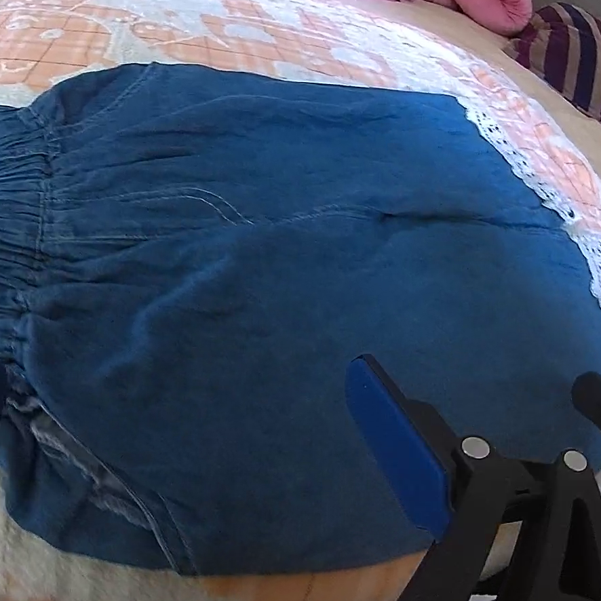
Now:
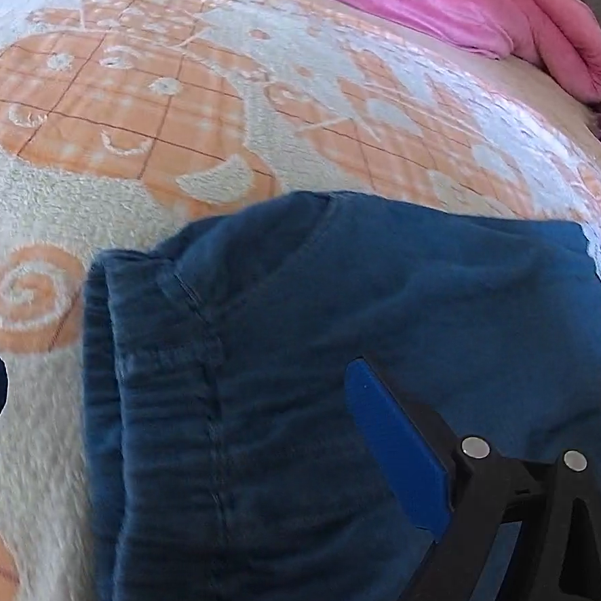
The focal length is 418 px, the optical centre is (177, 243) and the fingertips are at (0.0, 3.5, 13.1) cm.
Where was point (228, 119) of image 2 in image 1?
[96, 45]
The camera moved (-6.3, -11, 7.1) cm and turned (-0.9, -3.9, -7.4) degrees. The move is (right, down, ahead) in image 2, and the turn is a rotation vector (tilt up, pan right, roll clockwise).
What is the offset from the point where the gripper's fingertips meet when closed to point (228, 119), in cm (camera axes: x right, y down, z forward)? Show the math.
Match in image 1: (96, 45)
Lens distortion: too large to triangulate
Depth by eye ≈ 28.3 cm
Right of the camera ≈ 3.6 cm
Down from the camera ≈ -8.7 cm
From the fingertips = (right, down, depth) - fingertips = (3.6, -8.7, 28.3) - (0.0, 3.5, 13.1) = (3.6, -12.2, 15.2) cm
Is that point where the fingertips would close? no
